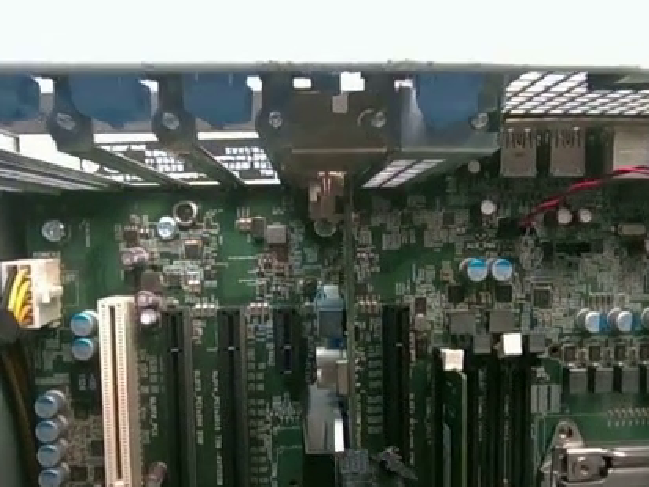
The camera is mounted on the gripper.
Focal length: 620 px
### Need depth of pixel (362, 274) from the camera. (Unit: millimetres) Tell me briefly.
Maybe 234 mm.

### Distance of pixel (547, 95) from the lens? (Unit: millimetres) Tell me briefly.
Somewhere near 170 mm.

### Please tell me the depth of pixel (429, 313) as seen from the camera. (Unit: millimetres) Tell me briefly.
It's 235 mm away.

### What's the distance from my viewpoint to pixel (453, 90)? (Unit: millimetres) Tell me briefly.
About 111 mm from the camera.

### Which has the larger depth value, pixel (216, 87) or pixel (192, 382)? Tell me briefly.
That's pixel (192, 382).

### How far apart, point to point, are pixel (216, 87) and pixel (192, 382)? (Unit: millimetres) Tell me briefly.
~146 mm

### What's the distance to pixel (321, 161) from the camera position? (Unit: millimetres) Tell me briefly.
That's 138 mm.

